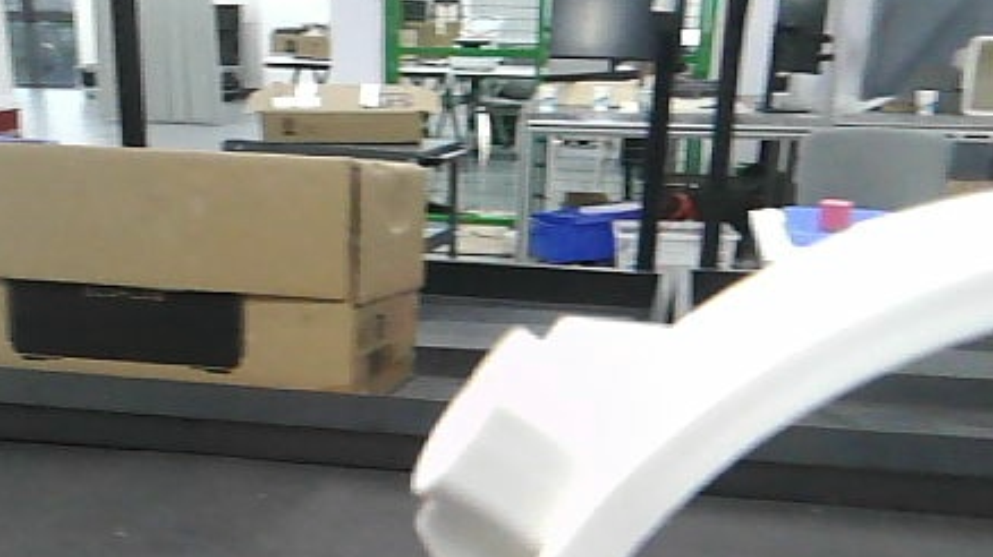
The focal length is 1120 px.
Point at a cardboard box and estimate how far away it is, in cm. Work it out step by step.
Pixel: (164, 263)
Edges: (151, 377), (164, 151)
Size in the image = sqrt((164 - 151)^2 + (377 - 151)^2) = 226 px
Actual size: about 22.6 cm
Distance from the camera = focal length * actual size / size in the image = 1120 * 22.6 / 226 = 112.0 cm
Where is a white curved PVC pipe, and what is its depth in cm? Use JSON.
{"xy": [592, 426], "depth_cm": 8.7}
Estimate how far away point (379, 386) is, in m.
1.210
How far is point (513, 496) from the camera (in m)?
0.086
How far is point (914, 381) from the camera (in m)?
1.235
